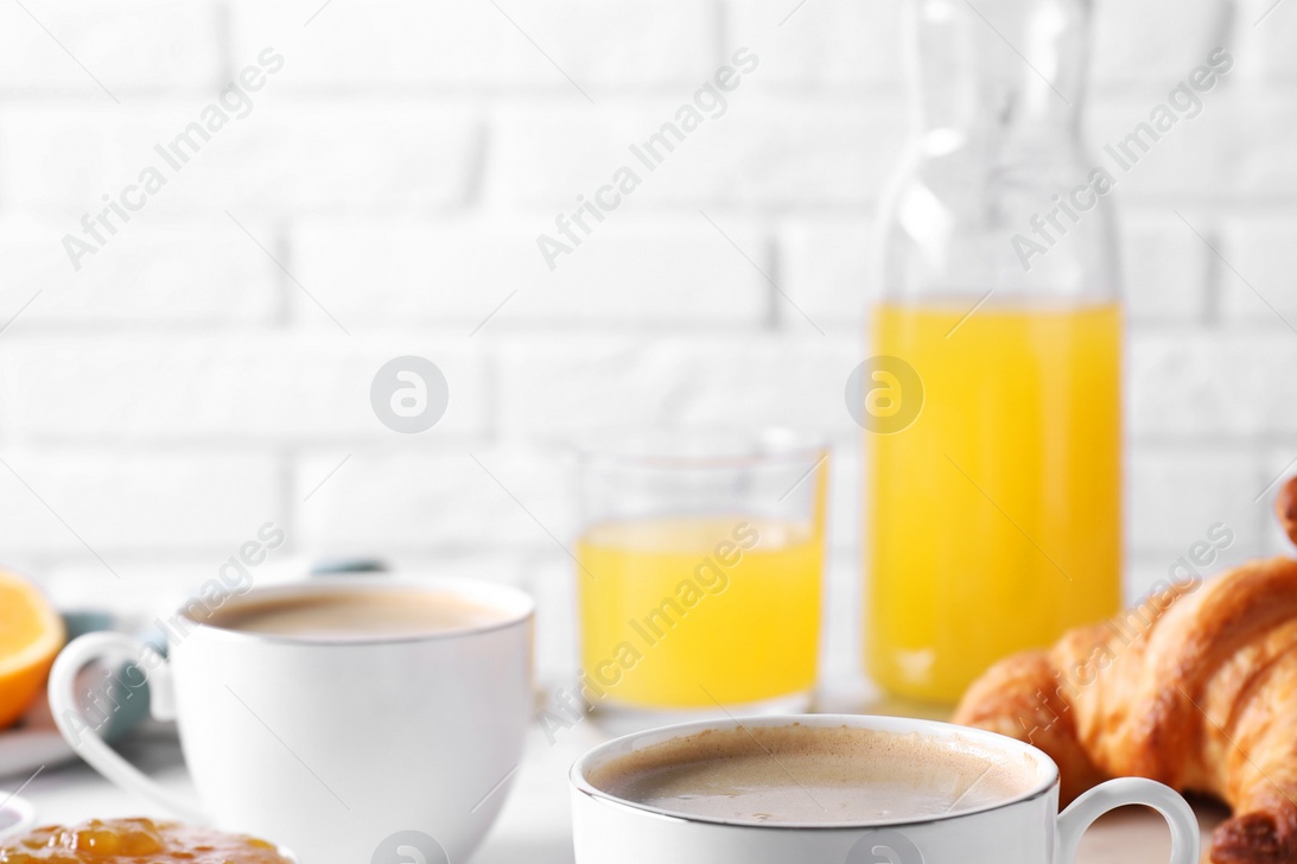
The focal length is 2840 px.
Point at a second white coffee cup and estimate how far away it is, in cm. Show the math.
Pixel: (334, 730)
Opposite edges: (49, 703), (520, 744)
Apparent span = sqrt((520 - 49)**2 + (744 - 703)**2) = 473 px
Physical span ~ 10.3 cm
Distance from the camera = focal length * physical span / apparent span = 2840 * 10.3 / 473 = 61.8 cm
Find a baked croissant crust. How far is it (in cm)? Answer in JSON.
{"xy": [1241, 715], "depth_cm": 64.3}
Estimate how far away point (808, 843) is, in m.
0.462
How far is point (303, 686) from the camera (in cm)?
61.0
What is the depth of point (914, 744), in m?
0.512
